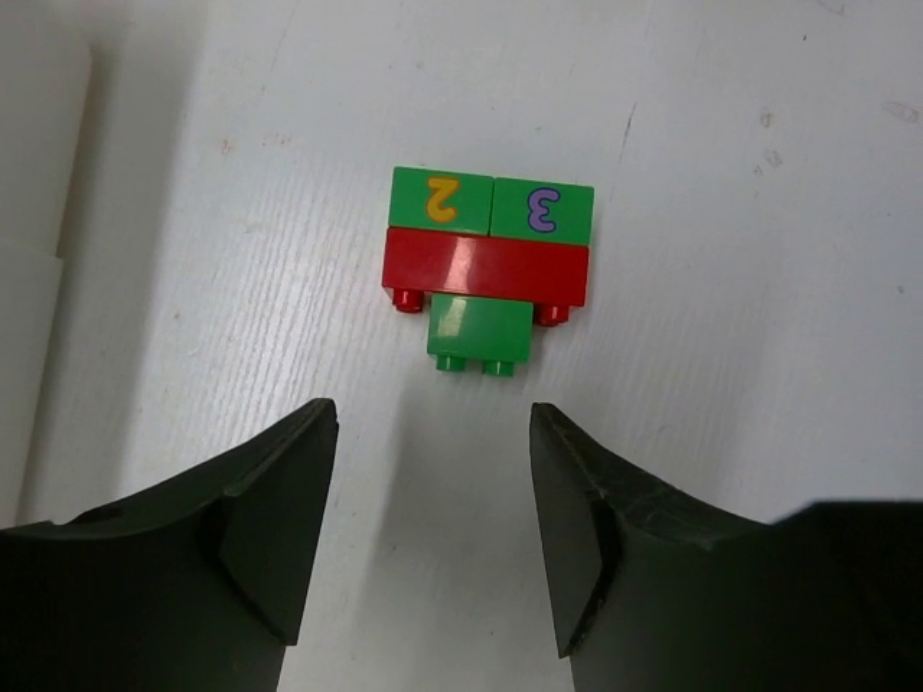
Input: find the forward offset of the red brick at [489, 265] from the fingertips along the gripper's pointing direction
Measure in millimeters.
Output: 51
Input: Camera view: the small green brick at [476, 329] left or right of the gripper?
Output: right
Input: is the gripper right of the red brick at [489, 265]
(Y/N)
Output: N
Input: Depth to the small green brick at [476, 329], please. Measure in millimeters.
Output: 177
